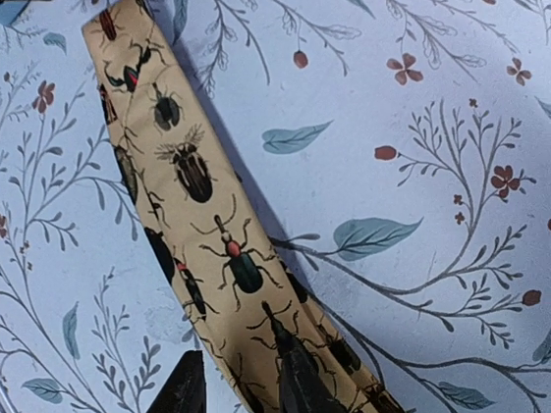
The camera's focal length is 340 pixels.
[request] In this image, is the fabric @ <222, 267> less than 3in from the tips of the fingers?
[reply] yep
